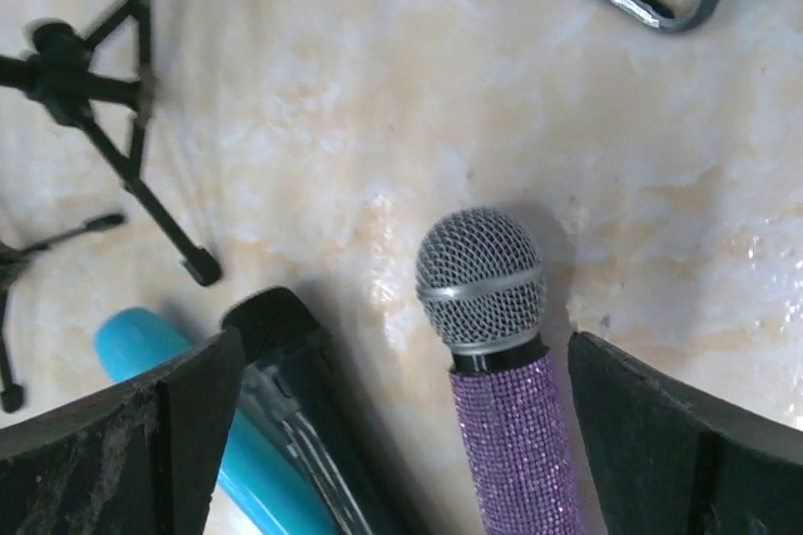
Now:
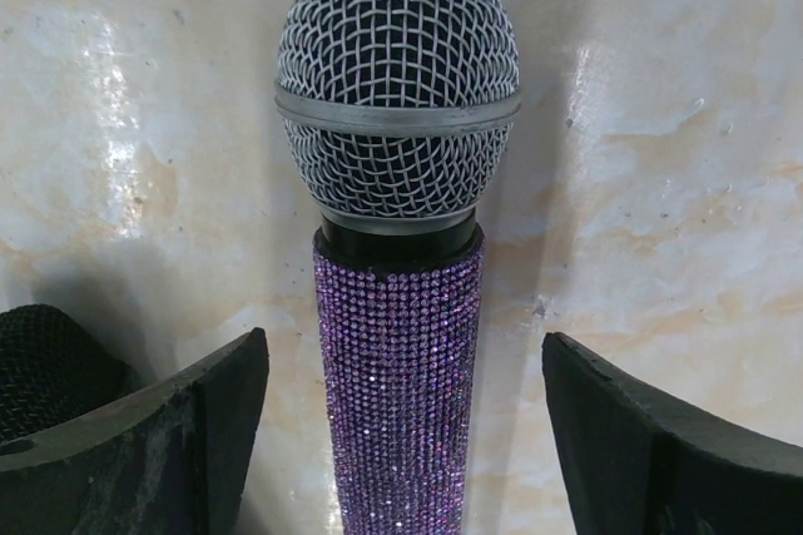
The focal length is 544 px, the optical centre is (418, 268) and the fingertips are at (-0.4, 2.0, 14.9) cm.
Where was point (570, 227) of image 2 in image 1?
[624, 254]
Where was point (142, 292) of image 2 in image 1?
[348, 291]
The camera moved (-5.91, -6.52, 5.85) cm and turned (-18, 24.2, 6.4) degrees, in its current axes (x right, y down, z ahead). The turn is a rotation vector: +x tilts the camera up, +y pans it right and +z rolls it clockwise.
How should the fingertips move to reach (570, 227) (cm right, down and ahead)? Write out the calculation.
Match in image 1: (624, 254)
Lens distortion: small
Corrected for the turn = (624, 254) rotated by (18, -24.2, -6.4) degrees = (376, 70)
Disparity in x = 376 − 570 = -194 px
Pixels from centre = 376 − 418 = -42 px
Depth = (focal length × move right − pixels from centre × move ahead) / disparity = (544 × (-5.91) − (-42) × 5.85) / (-194) = (-3215.04 − (-245.7)) / (-194) = -2969.34 / (-194) = 15.3 cm
Right of the camera = (x − centre x) × depth / focal length = (570 − 418) × 15.3 / 544 = 4.3 cm
Down from the camera = (y − centre y) × depth / focal length = (227 − 268) × 15.3 / 544 = -1.2 cm
Offset = (right, down, depth) − fingertips = (4.3, -1.2, 15.3) − (-0.4, 2.0, 14.9) = (4.7, -3.2, 0.4) cm
Between the fingers? no
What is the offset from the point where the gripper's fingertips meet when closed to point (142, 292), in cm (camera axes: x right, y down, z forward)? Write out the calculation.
Match in image 1: (348, 291)
Lens distortion: small
Corrected for the turn = (348, 291) rotated by (18, -24.2, -6.4) degrees = (67, 127)
Disparity in y = 127 − 292 = -165 px
Pixels from centre = 127 − 268 = -141 px
Depth = (focal length × move down − pixels from centre × move ahead) / disparity = (544 × (-6.52) − (-141) × 5.85) / (-165) = (-3546.88 − (-824.85)) / (-165) = -2722.03 / (-165) = 16.5 cm
Right of the camera = (x − centre x) × depth / focal length = (142 − 418) × 16.5 / 544 = -8.4 cm
Down from the camera = (y − centre y) × depth / focal length = (292 − 268) × 16.5 / 544 = 0.7 cm
Offset = (right, down, depth) − fingertips = (-8.4, 0.7, 16.5) − (-0.4, 2.0, 14.9) = (-8.0, -1.3, 1.6) cm
Between the fingers? no
